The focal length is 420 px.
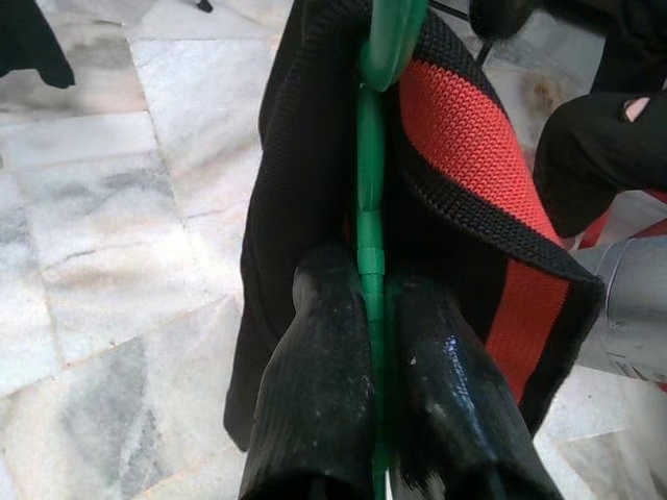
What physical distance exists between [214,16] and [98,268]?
72.2 centimetres

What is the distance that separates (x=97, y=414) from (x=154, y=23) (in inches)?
36.44

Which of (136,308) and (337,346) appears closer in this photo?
(337,346)

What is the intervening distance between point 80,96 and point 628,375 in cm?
111.7

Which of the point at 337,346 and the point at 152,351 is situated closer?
the point at 337,346

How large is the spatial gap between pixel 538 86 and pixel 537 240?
52.43 inches

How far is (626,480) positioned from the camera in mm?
831

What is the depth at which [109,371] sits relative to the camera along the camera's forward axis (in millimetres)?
737

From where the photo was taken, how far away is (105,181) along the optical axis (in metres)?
0.875

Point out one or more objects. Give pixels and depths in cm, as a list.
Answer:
- red-lined collar (474,156): 7.2 cm

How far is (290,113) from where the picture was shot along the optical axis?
0.275 feet

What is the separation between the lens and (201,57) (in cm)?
102.5

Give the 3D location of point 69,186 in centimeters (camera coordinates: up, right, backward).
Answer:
(14.2, -55.1, -86.0)

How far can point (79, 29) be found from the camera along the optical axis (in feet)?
3.286

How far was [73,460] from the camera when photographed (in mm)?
678

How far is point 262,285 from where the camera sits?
0.400ft

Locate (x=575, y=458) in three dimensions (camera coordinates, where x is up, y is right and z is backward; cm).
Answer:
(-41.3, 49.3, -83.4)

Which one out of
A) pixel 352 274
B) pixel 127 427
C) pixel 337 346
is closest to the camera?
pixel 337 346
